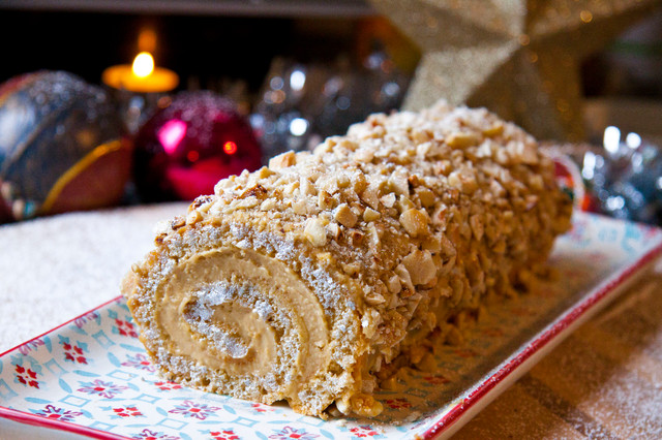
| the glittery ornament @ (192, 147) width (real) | 2.8 inches |
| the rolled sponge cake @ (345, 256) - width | 4.0 inches |
